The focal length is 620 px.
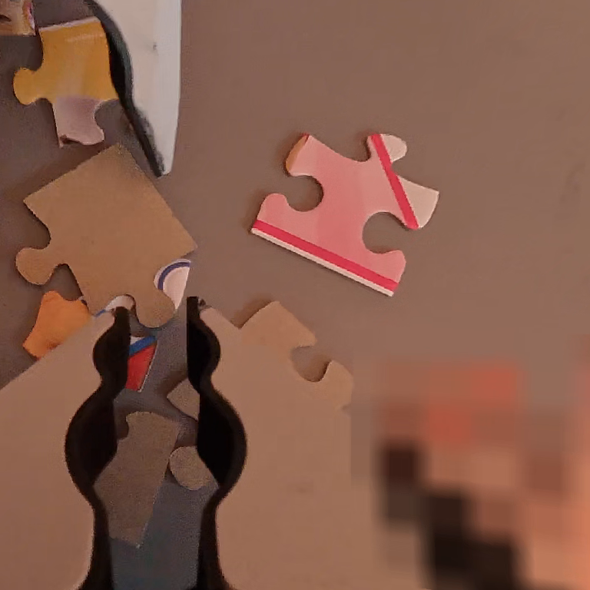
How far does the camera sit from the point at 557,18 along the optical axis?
209 mm

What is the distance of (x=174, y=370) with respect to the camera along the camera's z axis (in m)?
0.158

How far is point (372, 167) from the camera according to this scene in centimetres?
18.5

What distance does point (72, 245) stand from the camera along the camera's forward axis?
163 mm

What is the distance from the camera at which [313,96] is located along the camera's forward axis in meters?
0.189

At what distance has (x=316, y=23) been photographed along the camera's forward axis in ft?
0.645
